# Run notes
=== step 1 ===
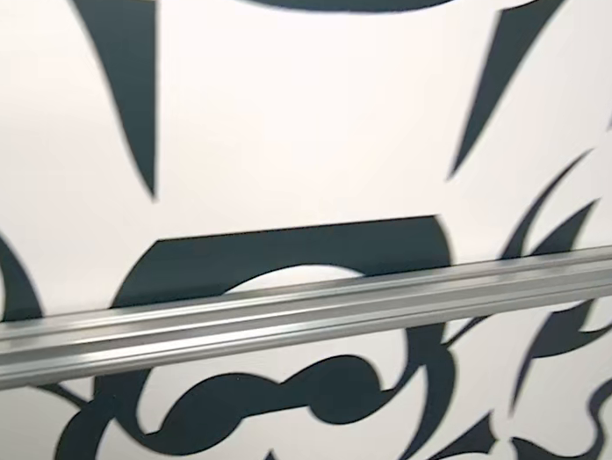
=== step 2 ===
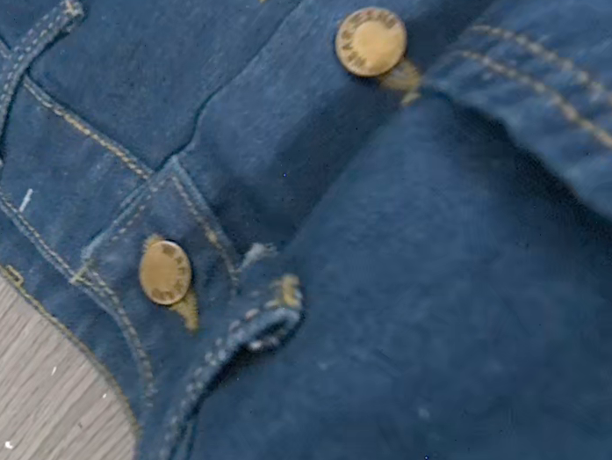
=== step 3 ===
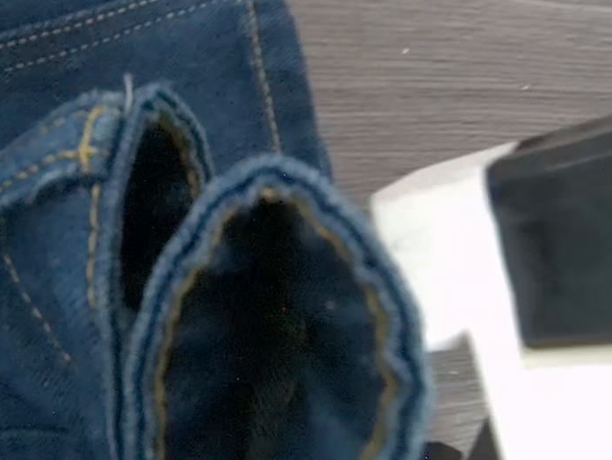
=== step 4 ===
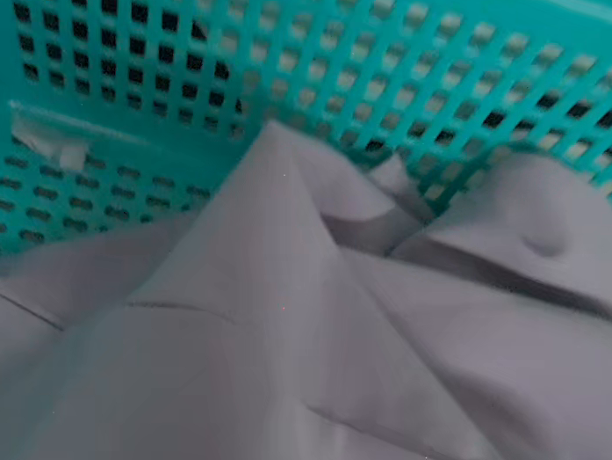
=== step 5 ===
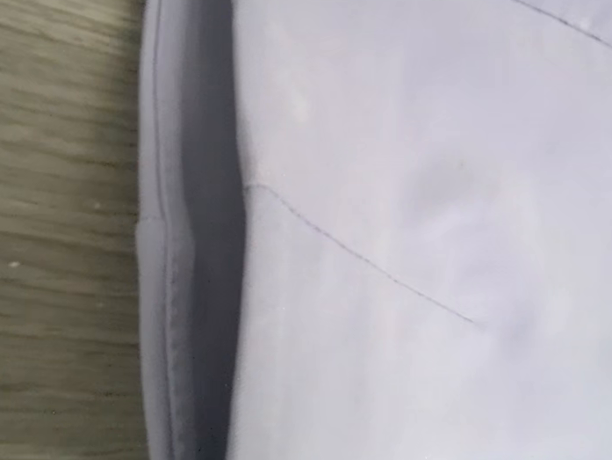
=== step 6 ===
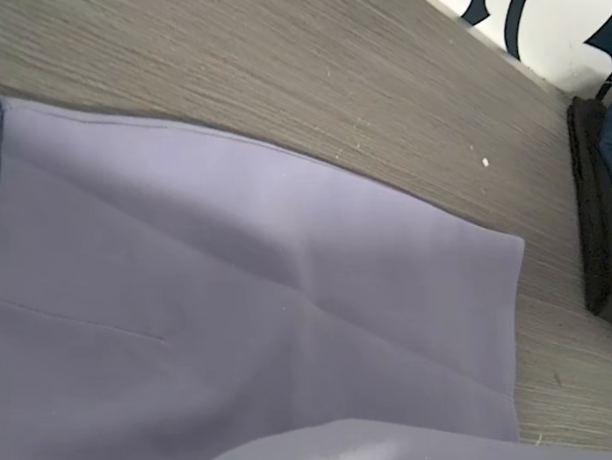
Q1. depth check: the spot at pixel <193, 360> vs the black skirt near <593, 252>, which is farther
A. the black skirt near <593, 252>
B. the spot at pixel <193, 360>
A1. A

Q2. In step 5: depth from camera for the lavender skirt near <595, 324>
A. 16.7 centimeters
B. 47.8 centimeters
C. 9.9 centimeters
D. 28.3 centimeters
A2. A

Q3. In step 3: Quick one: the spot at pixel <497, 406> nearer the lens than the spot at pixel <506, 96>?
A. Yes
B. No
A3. A

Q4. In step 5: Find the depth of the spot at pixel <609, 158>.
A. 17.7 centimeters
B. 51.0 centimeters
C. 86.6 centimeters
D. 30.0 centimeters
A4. A

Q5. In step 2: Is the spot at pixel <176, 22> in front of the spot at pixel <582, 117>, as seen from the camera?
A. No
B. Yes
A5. A

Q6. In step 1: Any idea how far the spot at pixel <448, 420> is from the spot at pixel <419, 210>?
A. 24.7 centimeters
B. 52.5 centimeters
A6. A

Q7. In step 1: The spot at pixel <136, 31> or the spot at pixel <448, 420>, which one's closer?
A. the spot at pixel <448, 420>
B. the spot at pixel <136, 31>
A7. B

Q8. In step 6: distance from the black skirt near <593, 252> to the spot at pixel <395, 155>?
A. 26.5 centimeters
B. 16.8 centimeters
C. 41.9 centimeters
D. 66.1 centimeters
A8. A

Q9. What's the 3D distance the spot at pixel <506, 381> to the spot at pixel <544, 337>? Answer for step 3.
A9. 0.9 centimeters

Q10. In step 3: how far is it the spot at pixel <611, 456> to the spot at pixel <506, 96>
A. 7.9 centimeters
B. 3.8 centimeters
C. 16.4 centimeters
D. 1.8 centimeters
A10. C

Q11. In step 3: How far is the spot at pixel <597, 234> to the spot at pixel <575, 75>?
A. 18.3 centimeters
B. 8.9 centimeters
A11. A

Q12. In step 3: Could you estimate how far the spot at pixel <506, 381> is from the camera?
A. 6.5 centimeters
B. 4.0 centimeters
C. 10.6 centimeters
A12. C

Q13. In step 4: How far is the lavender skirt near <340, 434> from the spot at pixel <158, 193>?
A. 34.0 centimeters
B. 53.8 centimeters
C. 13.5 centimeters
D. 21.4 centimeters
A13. C

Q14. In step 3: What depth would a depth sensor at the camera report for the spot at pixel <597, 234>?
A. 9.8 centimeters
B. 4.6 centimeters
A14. A

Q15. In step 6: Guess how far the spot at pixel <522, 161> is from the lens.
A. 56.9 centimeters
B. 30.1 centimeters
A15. A

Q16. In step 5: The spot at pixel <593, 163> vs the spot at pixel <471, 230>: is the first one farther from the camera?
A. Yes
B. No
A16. A

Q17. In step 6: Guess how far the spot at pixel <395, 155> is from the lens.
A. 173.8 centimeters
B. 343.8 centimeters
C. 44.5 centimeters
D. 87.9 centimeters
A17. C

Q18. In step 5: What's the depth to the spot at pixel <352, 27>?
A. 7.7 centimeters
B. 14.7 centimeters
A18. B

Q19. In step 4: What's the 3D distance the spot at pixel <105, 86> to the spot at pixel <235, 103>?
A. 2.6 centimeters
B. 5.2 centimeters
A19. B

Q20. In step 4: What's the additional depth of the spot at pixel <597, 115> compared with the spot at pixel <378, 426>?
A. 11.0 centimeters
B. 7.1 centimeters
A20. B

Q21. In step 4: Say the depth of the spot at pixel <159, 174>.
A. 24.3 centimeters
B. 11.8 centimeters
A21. A

